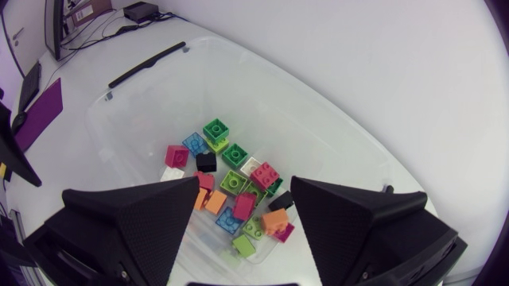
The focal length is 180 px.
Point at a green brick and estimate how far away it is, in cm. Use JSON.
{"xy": [234, 182], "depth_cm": 27.4}
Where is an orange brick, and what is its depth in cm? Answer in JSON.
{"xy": [274, 219], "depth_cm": 22.1}
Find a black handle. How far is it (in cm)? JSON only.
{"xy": [149, 63], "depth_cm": 16.7}
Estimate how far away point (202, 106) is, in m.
0.288
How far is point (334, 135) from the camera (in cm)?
17.9
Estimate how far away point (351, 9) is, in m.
0.266
